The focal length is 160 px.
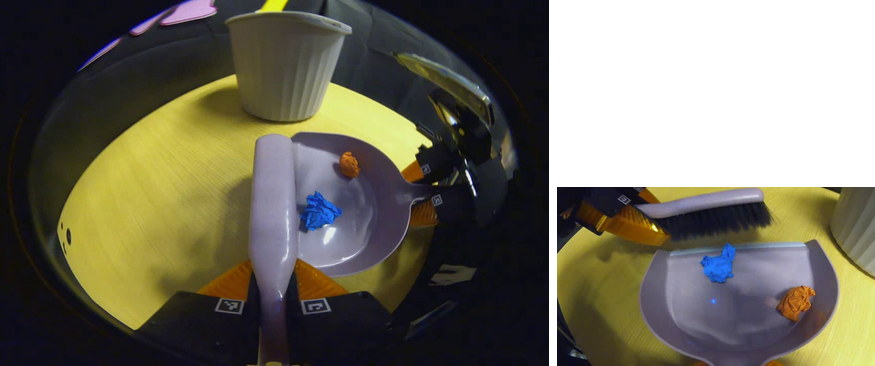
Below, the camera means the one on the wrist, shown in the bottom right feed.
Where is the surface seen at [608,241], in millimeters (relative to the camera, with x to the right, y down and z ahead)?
(-258, -98, 303)

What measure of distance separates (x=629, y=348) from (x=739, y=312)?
14.1 cm

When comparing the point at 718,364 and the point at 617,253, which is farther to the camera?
the point at 617,253

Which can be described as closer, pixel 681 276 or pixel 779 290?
pixel 779 290

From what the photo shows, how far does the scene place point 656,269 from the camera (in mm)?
187

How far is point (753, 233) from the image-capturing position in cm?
22.4

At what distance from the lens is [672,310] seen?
0.176 metres

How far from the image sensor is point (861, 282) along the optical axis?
0.466 ft

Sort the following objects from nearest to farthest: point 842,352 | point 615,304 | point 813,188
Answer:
point 842,352 < point 615,304 < point 813,188

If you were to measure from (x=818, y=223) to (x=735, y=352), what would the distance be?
26.7 cm

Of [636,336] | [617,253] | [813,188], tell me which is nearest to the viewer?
[636,336]

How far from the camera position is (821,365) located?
10.0 cm

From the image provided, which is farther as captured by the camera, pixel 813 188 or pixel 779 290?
pixel 813 188

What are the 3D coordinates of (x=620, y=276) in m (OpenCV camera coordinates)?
(-0.155, -0.004, 0.222)

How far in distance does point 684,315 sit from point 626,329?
0.083 metres

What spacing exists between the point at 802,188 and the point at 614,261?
497mm

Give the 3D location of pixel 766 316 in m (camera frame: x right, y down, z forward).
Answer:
(0.050, 0.046, 0.148)

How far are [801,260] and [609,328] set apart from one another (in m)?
0.267

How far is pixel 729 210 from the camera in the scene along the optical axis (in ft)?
0.471

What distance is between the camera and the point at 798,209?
0.844 feet

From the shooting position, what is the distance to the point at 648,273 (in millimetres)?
173

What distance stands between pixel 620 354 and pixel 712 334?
0.409 ft

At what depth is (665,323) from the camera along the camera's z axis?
153mm
